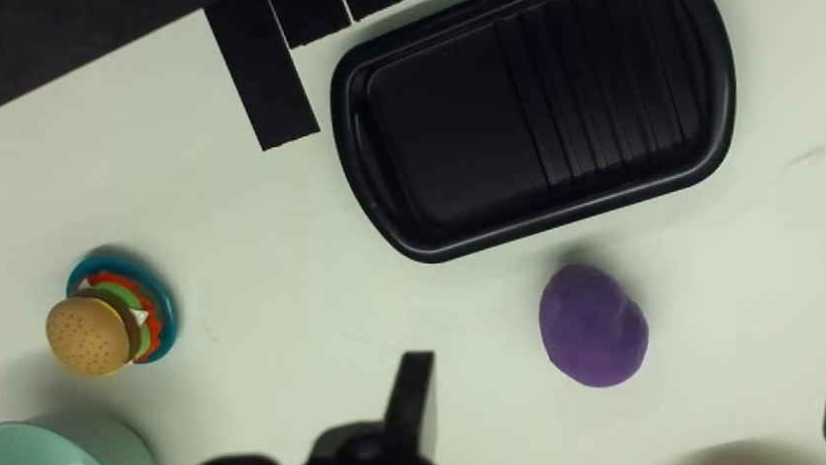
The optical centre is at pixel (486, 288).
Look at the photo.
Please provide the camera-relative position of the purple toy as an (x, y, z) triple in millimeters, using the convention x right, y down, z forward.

[71, 27, 470]

